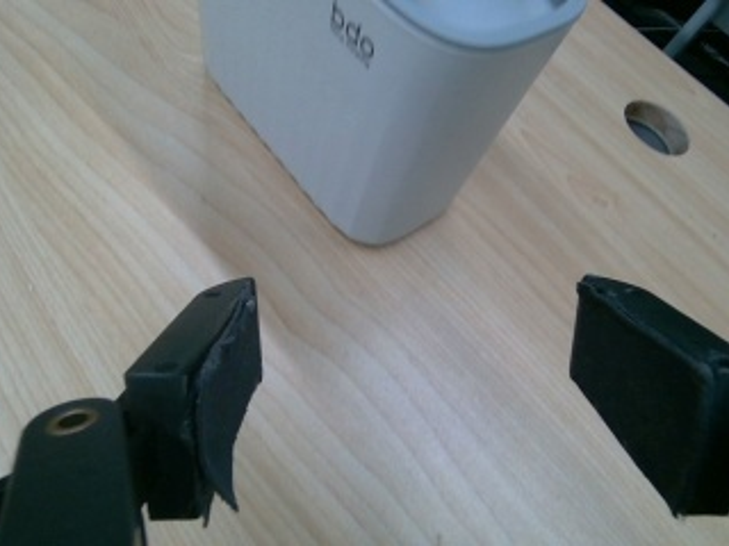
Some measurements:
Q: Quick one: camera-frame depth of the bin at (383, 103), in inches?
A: 6.1 inches.
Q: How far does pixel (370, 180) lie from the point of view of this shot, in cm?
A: 18.7 centimeters.
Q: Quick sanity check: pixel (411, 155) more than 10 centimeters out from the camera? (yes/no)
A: Yes.
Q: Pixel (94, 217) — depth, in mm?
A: 203 millimeters.
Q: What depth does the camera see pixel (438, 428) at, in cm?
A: 19.4 centimeters.
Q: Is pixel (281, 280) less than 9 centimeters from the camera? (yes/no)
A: No.
